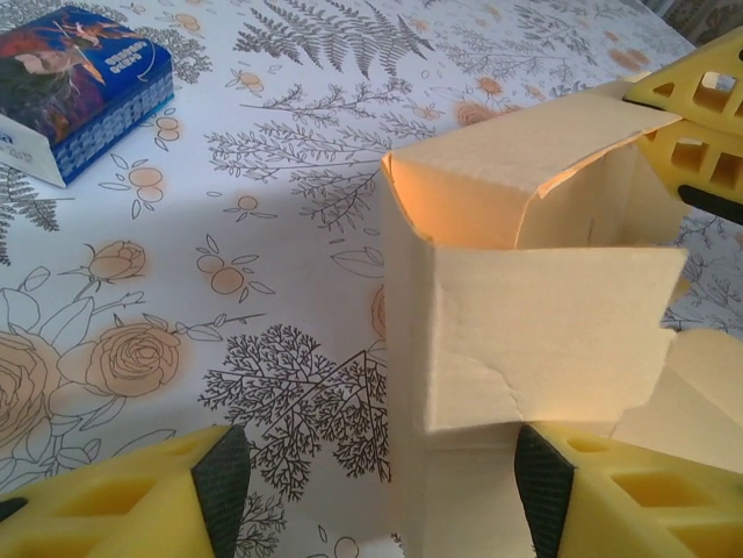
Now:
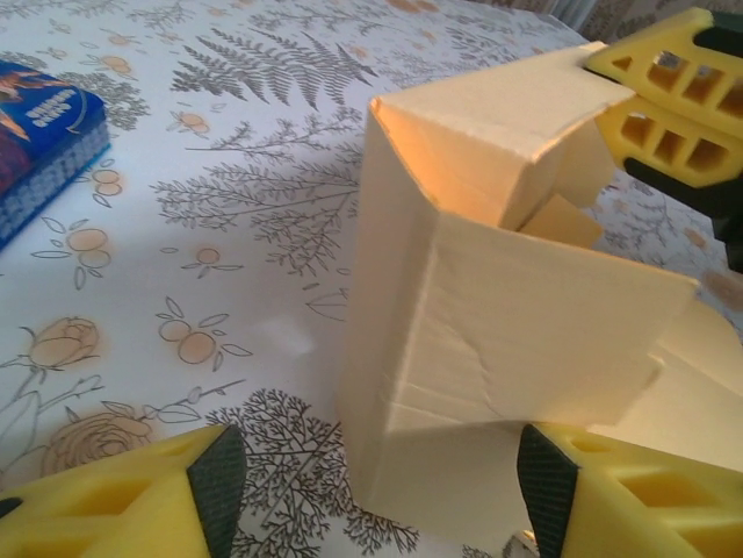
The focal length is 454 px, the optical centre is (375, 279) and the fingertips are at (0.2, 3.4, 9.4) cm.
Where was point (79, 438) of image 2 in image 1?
[121, 340]
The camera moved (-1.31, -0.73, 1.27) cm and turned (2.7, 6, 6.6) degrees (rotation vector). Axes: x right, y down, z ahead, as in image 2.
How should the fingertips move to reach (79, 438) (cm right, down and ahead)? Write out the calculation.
Match in image 1: (121, 340)
Lens distortion: small
With the camera's turn undone = (121, 340) rotated by (-2.7, -6, -6.6) degrees = (63, 401)
Parallax in y = 401 − 438 = -37 px
Pixels from centre = 401 − 279 = 122 px
Depth = (focal length × move down − pixels from centre × move ahead) ÷ parallax = (454 × (-0.73) − 122 × 1.27) ÷ (-37) = (-331.42 − 154.94) ÷ (-37) = -486.36 ÷ (-37) = 13.1 cm
Right of the camera ≈ -8.7 cm
Down from the camera ≈ 4.7 cm
Offset = (right, down, depth) − fingertips = (-8.7, 4.7, 13.1) − (0.2, 3.4, 9.4) = (-8.9, 1.3, 3.7) cm
Would the fingertips close on that exact spot? no
